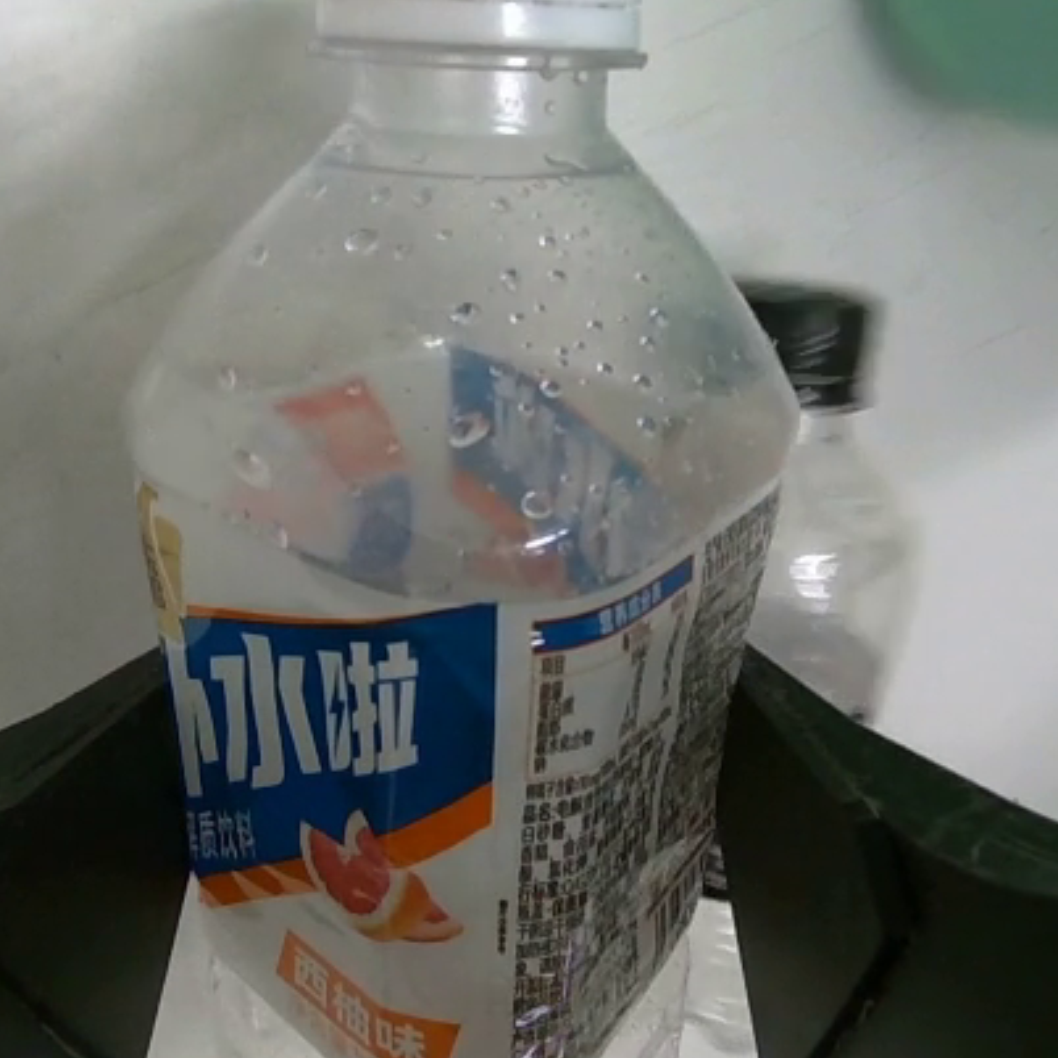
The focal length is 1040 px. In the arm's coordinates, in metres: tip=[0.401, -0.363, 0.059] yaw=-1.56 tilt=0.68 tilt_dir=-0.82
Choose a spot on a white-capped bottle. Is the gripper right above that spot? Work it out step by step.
White-capped bottle: at (459, 422)
Going straight down, the gripper lands at: (458, 660)
Error right in the picture ≈ -0.017 m
Error up in the picture ≈ 0.048 m
Picture right, in the arm's axes = (cos(yaw), sin(yaw)) = (cos(-1.56), sin(-1.56)) = (0.011, -1.000)
Picture up, in the arm's axes = (-sin(yaw), cos(yaw)) = (1.000, 0.011)
Move = error right × picture right + error up × picture up = -0.017 × (0.011, -1.000) + 0.048 × (1.000, 0.011) = (0.048, 0.018) m
Target = tip + move = (0.401, -0.363) + (0.048, 0.018) = (0.449, -0.345) m
Distance to move = √(0.048² + 0.018²) = 0.051 m
Lined up (within 0.02 m)? 0.051 ≥ 0.02, so no
